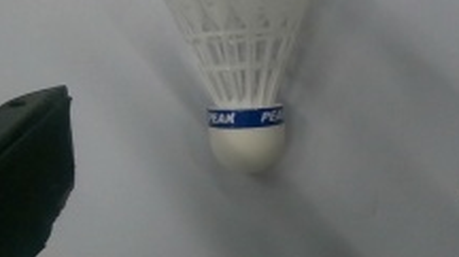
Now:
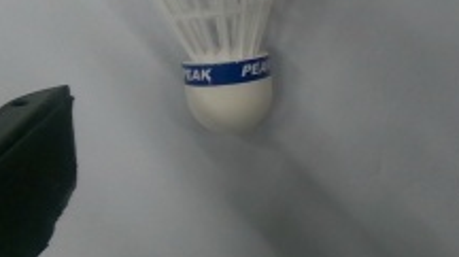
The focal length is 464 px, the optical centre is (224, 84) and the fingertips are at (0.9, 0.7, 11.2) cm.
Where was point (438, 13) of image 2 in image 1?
[426, 77]
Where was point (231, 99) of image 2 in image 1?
[250, 140]
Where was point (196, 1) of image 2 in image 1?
[227, 56]
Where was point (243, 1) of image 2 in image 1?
[265, 58]
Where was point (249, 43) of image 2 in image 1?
[268, 94]
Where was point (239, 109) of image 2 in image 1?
[256, 149]
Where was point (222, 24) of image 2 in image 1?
[246, 76]
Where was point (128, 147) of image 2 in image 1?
[150, 183]
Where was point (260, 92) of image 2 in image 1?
[275, 136]
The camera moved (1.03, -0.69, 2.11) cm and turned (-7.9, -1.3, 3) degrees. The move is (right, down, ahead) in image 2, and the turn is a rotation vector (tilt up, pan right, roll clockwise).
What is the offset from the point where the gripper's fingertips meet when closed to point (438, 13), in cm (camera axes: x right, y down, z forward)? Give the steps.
Match in image 1: (426, 77)
Lens distortion: small, but there's too little parallax to triangulate reliably
Depth by eye ≈ 14.7 cm
Right of the camera = (x − centre x) × depth / focal length = (438 − 224) × 14.7 / 464 = 6.8 cm
Down from the camera = (y − centre y) × depth / focal length = (13 − 84) × 14.7 / 464 = -2.2 cm
Offset = (right, down, depth) − fingertips = (6.8, -2.2, 14.7) − (0.9, 0.7, 11.2) = (5.9, -2.9, 3.5) cm
Between the fingers? no
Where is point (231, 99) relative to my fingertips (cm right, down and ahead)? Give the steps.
Match in image 1: (250, 140)
Lens distortion: small
Corrected for the turn = (250, 140) rotated by (7.9, 1.3, -3) degrees = (262, 74)
Disparity in x = 262 − 231 = 31 px
Pixels from centre = 262 − 224 = 38 px
Depth = (focal length × move right − pixels from centre × move ahead) / disparity = (464 × 1.03 − 38 × 2.11) / 31 = (477.92 − 80.18) / 31 = 397.74 / 31 = 12.8 cm
Right of the camera = (x − centre x) × depth / focal length = (231 − 224) × 12.8 / 464 = 0.2 cm
Down from the camera = (y − centre y) × depth / focal length = (99 − 84) × 12.8 / 464 = 0.4 cm
Offset = (right, down, depth) − fingertips = (0.2, 0.4, 12.8) − (0.9, 0.7, 11.2) = (-0.7, -0.3, 1.6) cm
Between the fingers? no
